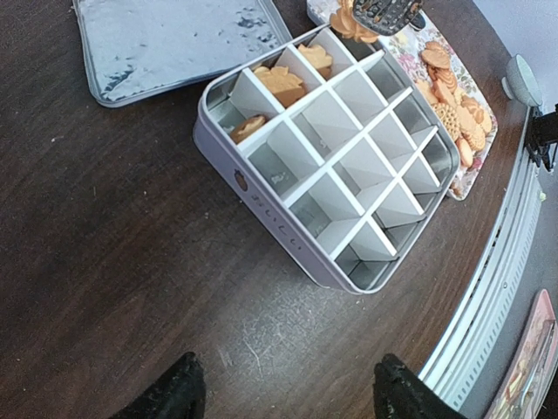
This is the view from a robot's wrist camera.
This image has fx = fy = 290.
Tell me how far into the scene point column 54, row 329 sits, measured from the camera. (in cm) Approximately 16.0 centimetres.
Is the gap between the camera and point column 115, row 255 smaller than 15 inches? Yep.
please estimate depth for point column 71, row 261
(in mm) 172 millimetres or so.
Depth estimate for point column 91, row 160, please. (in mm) 184 millimetres from the camera.
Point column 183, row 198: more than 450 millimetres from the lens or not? Nope.
